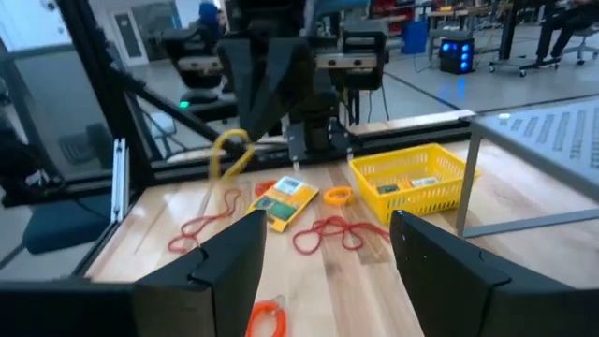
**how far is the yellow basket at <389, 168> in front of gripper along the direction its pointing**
375 mm

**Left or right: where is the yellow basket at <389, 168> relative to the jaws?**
Right

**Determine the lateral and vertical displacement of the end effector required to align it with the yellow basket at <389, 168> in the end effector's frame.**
Right: 137 mm, down: 120 mm

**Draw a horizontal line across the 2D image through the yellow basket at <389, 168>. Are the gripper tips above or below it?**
Below

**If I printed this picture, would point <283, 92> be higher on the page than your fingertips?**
Yes

